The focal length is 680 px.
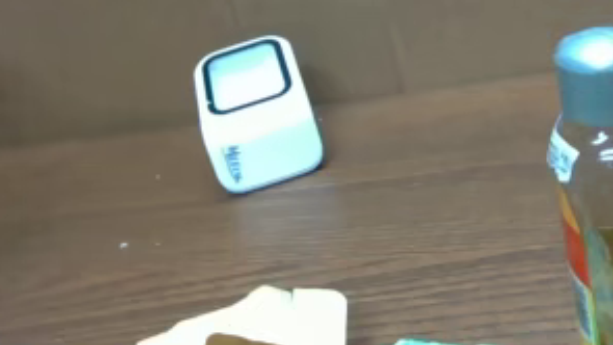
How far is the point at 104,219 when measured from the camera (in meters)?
0.597

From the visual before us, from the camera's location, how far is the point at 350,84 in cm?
66.0

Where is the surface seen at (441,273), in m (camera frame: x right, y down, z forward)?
(0.081, 0.059, 0.400)

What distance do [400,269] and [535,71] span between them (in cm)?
27.8

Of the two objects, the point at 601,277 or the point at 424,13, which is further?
the point at 424,13

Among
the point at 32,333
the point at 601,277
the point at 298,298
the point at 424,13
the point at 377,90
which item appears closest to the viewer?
the point at 601,277

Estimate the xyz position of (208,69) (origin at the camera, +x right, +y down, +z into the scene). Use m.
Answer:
(-0.084, -0.091, 0.592)

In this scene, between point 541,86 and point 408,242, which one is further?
point 541,86

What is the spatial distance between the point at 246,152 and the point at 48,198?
24.8cm

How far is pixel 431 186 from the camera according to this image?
48.6 centimetres

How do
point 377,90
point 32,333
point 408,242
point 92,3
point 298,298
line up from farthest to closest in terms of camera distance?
1. point 92,3
2. point 377,90
3. point 32,333
4. point 408,242
5. point 298,298

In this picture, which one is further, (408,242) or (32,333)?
(32,333)

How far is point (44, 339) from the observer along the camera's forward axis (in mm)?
465

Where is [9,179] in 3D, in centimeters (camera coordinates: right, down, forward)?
(-32.3, 0.7, 75.2)

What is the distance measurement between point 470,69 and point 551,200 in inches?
8.52

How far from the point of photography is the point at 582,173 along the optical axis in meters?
0.230

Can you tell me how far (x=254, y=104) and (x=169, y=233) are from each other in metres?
0.122

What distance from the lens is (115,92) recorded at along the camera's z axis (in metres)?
0.759

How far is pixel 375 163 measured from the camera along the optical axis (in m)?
0.539

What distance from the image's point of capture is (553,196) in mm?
432

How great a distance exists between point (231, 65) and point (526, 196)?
280 millimetres

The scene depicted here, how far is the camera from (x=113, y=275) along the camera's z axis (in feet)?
1.675

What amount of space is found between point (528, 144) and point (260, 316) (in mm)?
266
